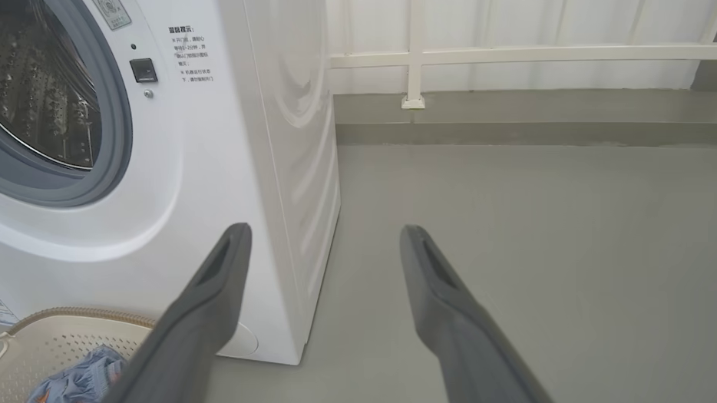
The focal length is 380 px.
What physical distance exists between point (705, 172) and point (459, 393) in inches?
47.76

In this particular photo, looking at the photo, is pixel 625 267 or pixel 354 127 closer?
pixel 625 267

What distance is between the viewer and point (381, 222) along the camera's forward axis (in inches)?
34.48

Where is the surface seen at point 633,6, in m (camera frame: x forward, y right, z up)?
(1.042, 0.712, 0.507)

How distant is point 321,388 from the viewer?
0.558 meters

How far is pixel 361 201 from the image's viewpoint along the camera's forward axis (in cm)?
94.7

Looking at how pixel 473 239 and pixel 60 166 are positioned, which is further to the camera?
pixel 473 239

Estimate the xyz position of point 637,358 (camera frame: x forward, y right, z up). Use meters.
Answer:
(0.586, 0.406, -0.230)

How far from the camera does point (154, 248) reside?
44.2cm

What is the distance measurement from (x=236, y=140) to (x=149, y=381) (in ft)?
1.025

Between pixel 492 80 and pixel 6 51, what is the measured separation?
128.0 centimetres

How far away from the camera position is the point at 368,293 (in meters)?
0.702

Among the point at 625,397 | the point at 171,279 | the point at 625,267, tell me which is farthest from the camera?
the point at 625,267

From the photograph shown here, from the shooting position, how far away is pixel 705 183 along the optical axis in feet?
3.056

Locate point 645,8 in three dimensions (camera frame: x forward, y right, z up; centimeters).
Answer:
(101.6, 72.3, 49.0)

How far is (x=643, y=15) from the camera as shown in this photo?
3.375 feet

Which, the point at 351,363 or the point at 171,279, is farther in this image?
the point at 351,363

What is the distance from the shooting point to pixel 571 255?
30.20 inches

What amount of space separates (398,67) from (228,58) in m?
1.021

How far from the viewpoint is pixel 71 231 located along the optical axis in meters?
0.472

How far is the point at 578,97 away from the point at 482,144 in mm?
352

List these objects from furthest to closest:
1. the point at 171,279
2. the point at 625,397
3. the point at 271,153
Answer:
the point at 625,397, the point at 171,279, the point at 271,153

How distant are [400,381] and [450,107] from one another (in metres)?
0.890
